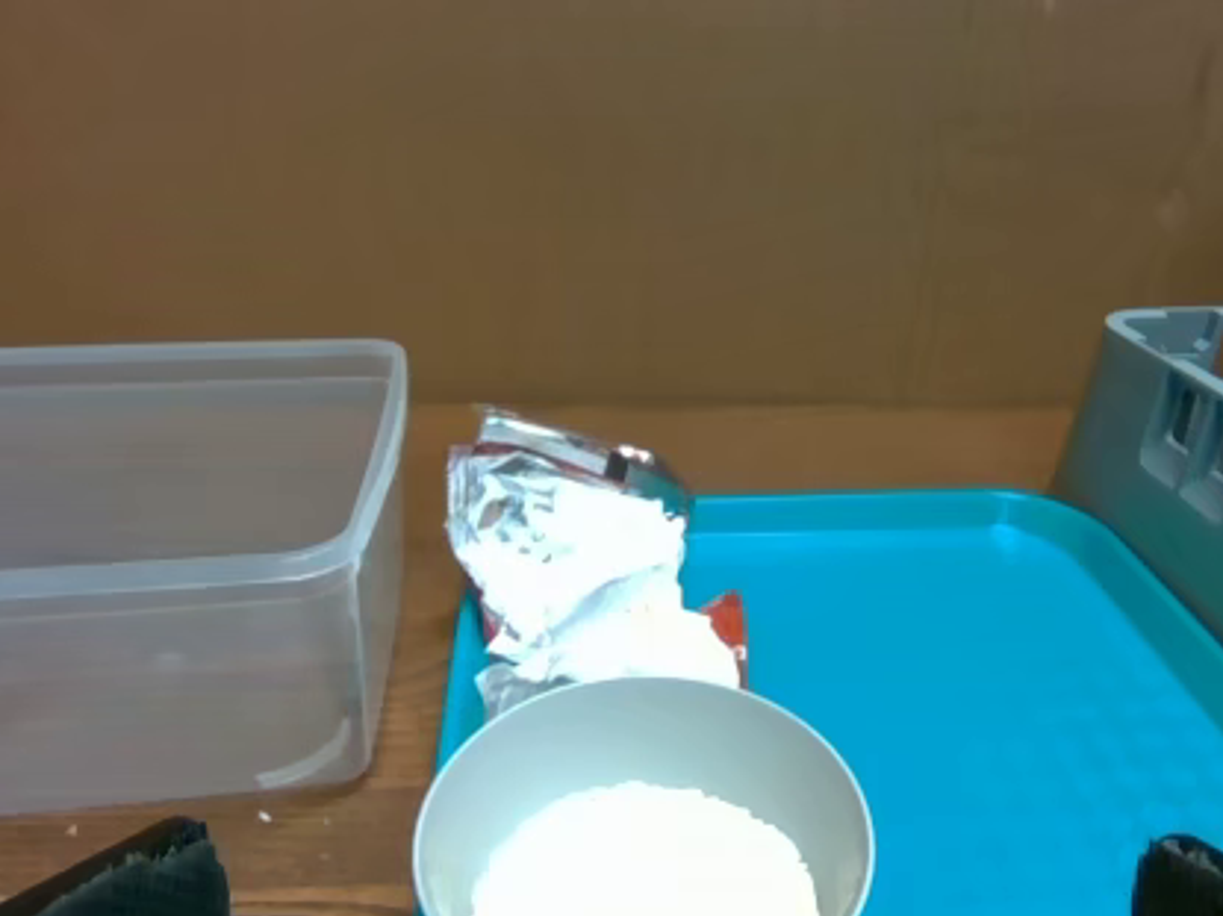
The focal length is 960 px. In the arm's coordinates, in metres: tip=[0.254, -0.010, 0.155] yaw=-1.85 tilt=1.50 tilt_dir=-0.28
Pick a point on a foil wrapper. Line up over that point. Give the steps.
Foil wrapper: at (570, 505)
Going straight down, the gripper lands: below the picture
Gap right in the picture ≈ -0.041 m
Gap up in the picture ≈ 0.276 m
Picture right, in the arm's axes = (cos(yaw), sin(yaw)) = (cos(-1.85), sin(-1.85)) = (-0.276, -0.961)
Picture up, in the arm's axes = (-sin(yaw), cos(yaw)) = (0.961, -0.276)
Move = gap right · picture right + gap up · picture up = -0.041 · (-0.276, -0.961) + 0.276 · (0.961, -0.276) = (0.277, -0.037) m
New position = tip + move = (0.254, -0.010) + (0.277, -0.037) = (0.531, -0.047) m
Length of the move = √(0.277² + (-0.037)²) = 0.279 m
Lined up to begin with (within 0.02 m)? 0.279 ≥ 0.02, so no
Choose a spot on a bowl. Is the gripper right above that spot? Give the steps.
Bowl: at (661, 731)
Going straight down, the gripper lands: below the picture
Gap right in the picture ≈ -0.001 m
Gap up in the picture ≈ 0.165 m
Picture right, in the arm's axes = (cos(yaw), sin(yaw)) = (cos(-1.85), sin(-1.85)) = (-0.276, -0.961)
Picture up, in the arm's axes = (-sin(yaw), cos(yaw)) = (0.961, -0.276)
Move = gap right · picture right + gap up · picture up = -0.001 · (-0.276, -0.961) + 0.165 · (0.961, -0.276) = (0.159, -0.045) m
New position = tip + move = (0.254, -0.010) + (0.159, -0.045) = (0.413, -0.055) m
Length of the move = √(0.159² + (-0.045)²) = 0.165 m
Lined up (within 0.02 m)? 0.165 ≥ 0.02, so no
